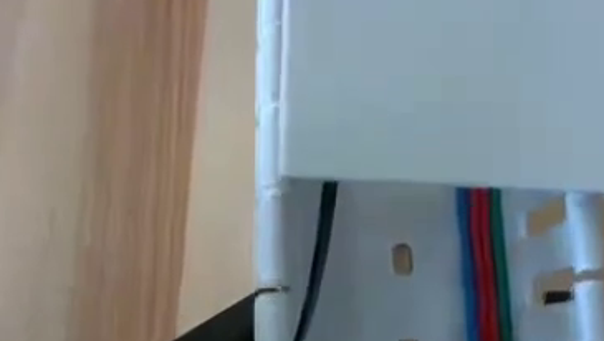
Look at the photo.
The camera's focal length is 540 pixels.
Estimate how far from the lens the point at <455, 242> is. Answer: Its depth is about 120mm.
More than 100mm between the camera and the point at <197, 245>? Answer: yes
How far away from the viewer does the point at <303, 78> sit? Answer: The camera is 79mm from the point at <303, 78>.
